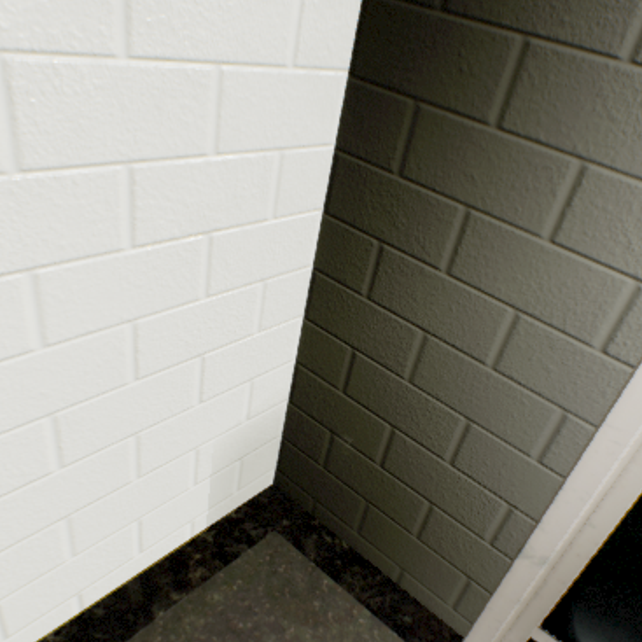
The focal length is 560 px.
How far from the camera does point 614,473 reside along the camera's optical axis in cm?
126

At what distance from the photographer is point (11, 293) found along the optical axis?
1021 mm

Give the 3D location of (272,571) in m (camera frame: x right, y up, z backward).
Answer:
(-0.16, -0.84, -1.78)

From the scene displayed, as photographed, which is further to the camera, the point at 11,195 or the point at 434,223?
the point at 434,223

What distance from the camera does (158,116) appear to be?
110 cm

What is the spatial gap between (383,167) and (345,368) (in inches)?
23.1

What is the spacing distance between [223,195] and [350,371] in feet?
2.15

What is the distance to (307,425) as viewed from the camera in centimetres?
189

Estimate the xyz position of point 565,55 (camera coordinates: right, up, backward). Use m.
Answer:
(0.46, 0.49, -1.11)

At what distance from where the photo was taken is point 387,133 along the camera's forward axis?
1407 mm

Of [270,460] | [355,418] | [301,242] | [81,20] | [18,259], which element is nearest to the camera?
[81,20]

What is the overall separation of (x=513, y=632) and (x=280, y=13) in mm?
1877

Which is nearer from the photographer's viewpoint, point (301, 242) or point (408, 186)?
point (408, 186)

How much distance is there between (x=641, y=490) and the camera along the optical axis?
1.36 meters

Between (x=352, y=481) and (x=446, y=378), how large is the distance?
0.57m

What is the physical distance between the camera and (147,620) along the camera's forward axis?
1564 mm

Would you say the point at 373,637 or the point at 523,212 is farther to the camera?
the point at 373,637

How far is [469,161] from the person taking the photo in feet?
4.22

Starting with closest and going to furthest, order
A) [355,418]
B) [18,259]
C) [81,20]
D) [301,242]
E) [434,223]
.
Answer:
[81,20]
[18,259]
[434,223]
[301,242]
[355,418]

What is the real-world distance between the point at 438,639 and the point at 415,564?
0.80 feet

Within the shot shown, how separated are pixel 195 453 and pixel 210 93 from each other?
3.19 ft

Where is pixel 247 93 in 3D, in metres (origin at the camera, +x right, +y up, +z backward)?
(-0.15, 0.45, -1.23)

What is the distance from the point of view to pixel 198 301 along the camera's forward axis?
138 centimetres
